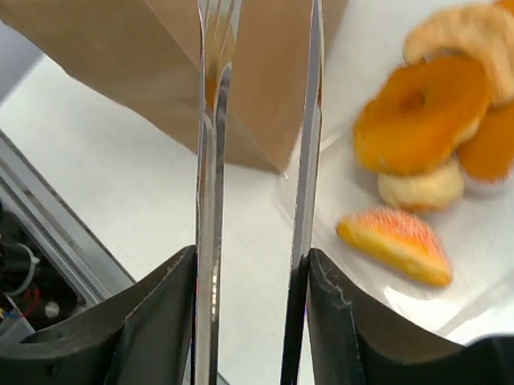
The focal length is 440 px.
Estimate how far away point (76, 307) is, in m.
0.547
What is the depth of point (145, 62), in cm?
32.7
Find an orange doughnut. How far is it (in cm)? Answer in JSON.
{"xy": [419, 114], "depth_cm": 39.7}
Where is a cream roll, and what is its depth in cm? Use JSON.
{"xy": [423, 187], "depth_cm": 38.9}
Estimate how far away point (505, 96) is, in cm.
39.7
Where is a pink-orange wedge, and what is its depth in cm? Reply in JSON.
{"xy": [397, 247], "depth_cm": 39.3}
